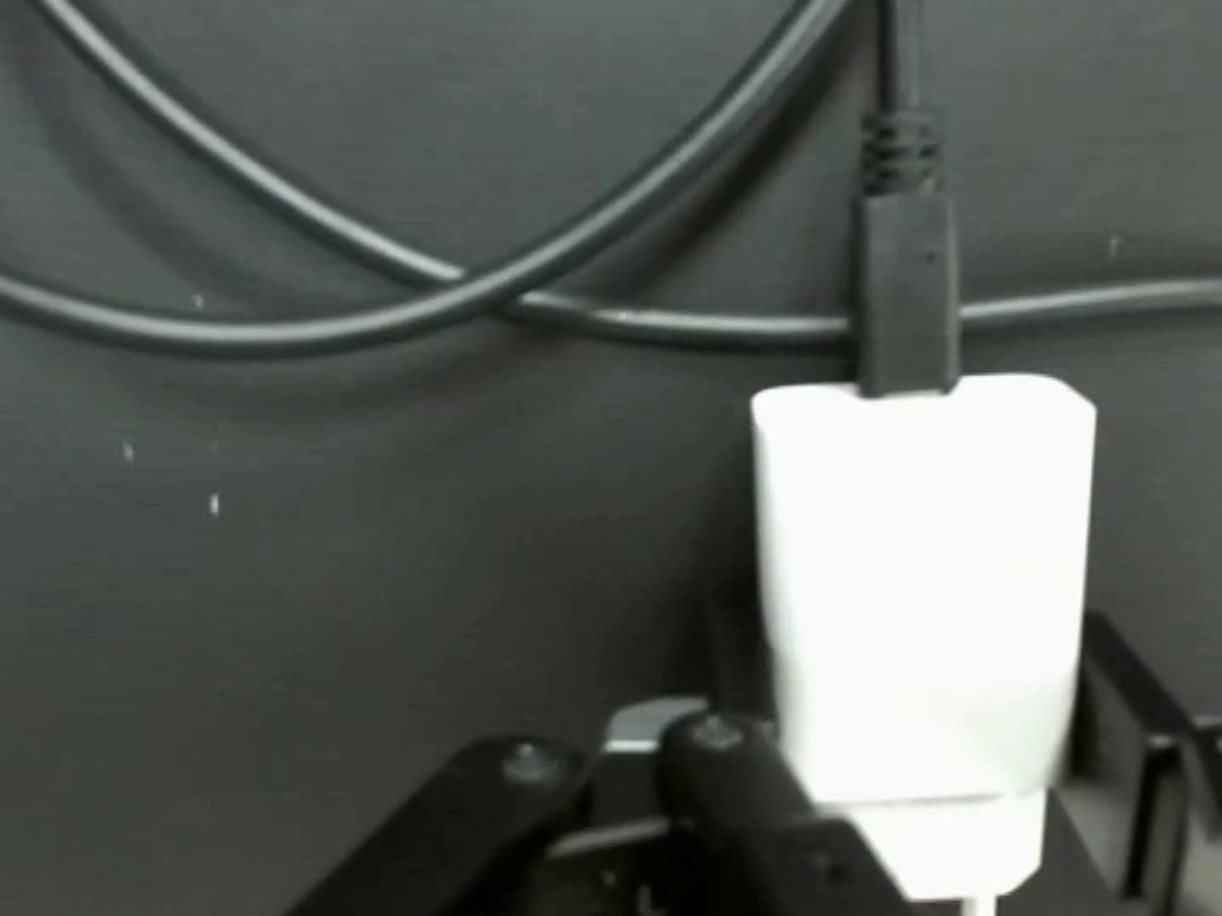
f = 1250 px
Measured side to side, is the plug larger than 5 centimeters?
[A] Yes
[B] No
B
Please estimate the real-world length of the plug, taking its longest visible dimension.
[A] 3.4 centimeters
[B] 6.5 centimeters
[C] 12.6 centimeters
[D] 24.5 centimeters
B
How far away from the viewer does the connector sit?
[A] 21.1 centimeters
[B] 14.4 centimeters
B
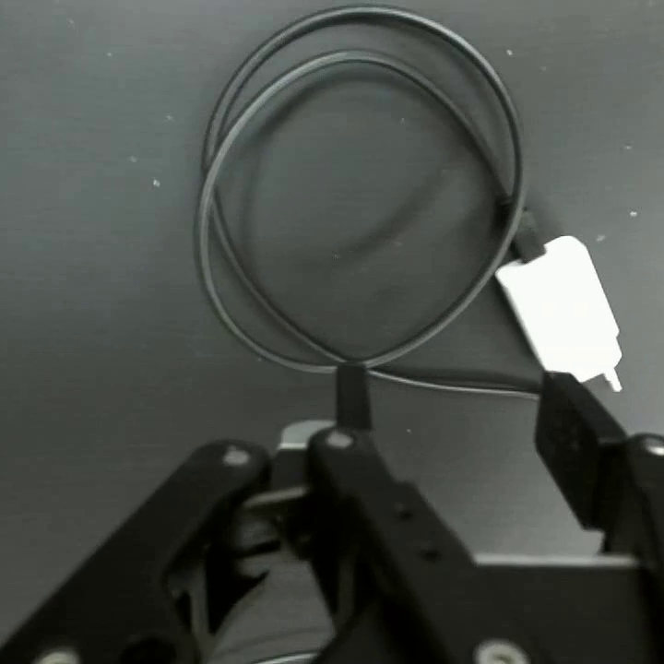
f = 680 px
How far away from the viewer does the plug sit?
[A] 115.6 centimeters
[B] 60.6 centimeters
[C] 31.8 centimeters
C
